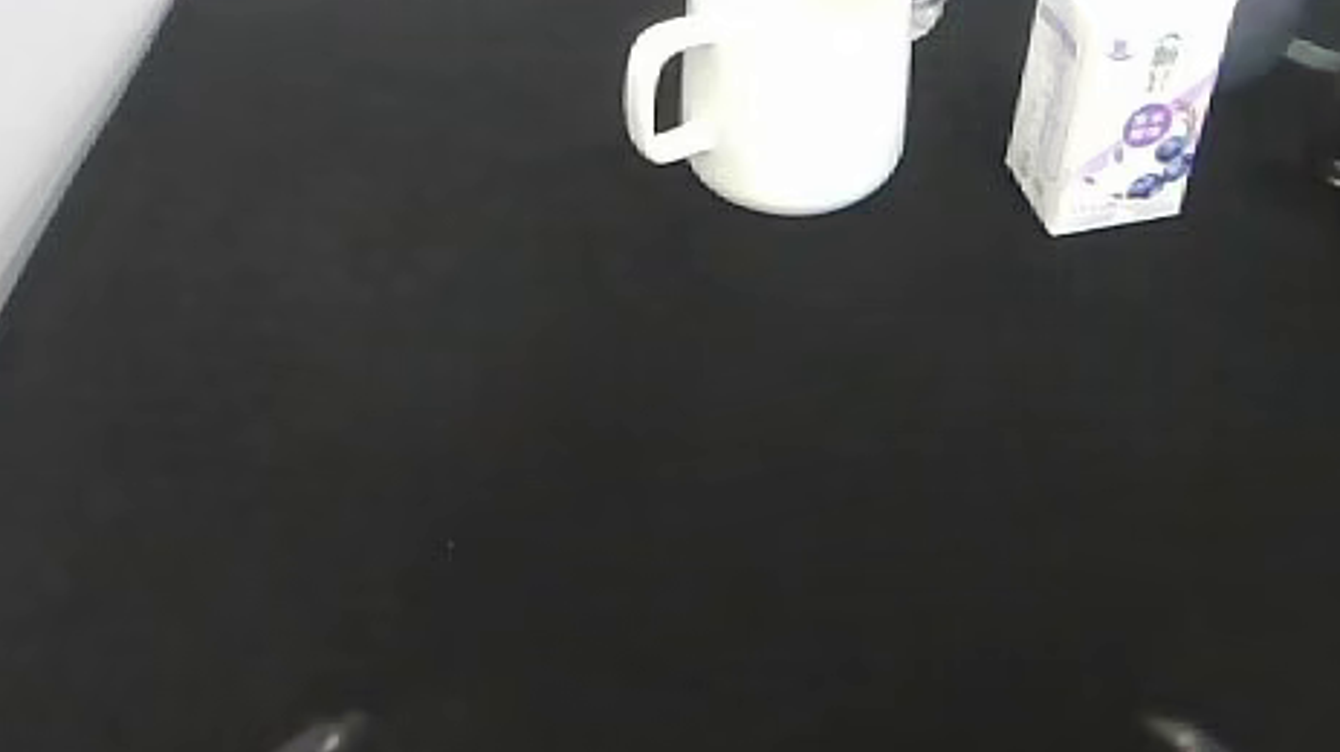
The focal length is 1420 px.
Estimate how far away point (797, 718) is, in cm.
40.1
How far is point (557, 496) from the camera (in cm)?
45.4
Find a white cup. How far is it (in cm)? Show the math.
Pixel: (788, 41)
Edges: (631, 47), (908, 70)
Apparent size = √((908 - 631)² + (70 - 47)²) = 278 px
True size ≈ 10.4 cm
Depth = focal length · true size / apparent size = 1420 · 10.4 / 278 = 53.1 cm
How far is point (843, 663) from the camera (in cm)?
41.4
